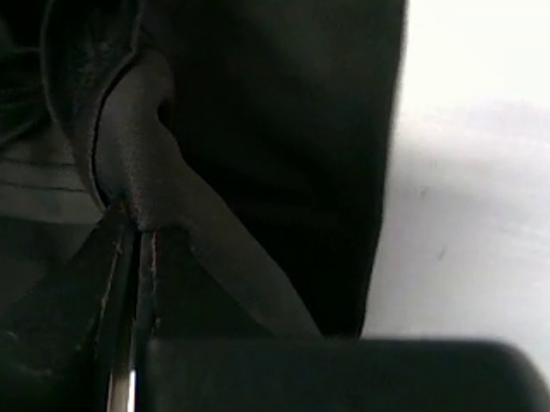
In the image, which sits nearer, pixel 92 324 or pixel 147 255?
pixel 92 324

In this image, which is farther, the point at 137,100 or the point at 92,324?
the point at 137,100

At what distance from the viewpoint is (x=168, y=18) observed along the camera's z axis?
9.53 inches

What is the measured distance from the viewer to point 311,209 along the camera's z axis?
9.92 inches

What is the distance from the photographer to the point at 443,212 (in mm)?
243

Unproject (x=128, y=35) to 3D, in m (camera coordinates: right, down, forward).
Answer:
(-0.038, -0.045, 0.171)

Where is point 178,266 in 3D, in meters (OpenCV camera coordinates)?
(-0.015, 0.009, 0.104)

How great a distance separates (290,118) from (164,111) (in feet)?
0.278

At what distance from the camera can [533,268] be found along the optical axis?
0.789 ft

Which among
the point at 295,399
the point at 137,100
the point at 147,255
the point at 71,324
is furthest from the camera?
the point at 137,100

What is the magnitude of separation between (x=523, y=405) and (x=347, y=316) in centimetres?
22.5

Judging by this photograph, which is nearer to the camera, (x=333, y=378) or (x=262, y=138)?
(x=333, y=378)

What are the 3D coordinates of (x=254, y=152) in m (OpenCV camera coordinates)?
(-0.008, -0.020, 0.251)

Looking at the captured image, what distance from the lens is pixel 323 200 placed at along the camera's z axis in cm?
25.0

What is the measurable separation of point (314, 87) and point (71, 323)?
0.172 m

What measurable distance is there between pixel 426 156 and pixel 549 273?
5.4 cm

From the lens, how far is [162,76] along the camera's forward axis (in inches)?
6.73

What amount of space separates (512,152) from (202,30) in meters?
0.113

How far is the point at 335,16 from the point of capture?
0.230m

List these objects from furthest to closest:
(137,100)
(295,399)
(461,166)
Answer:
1. (461,166)
2. (137,100)
3. (295,399)

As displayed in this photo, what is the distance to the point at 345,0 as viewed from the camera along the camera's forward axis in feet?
0.746

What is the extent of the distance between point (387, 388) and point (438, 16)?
0.207m

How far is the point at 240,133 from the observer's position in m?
0.250
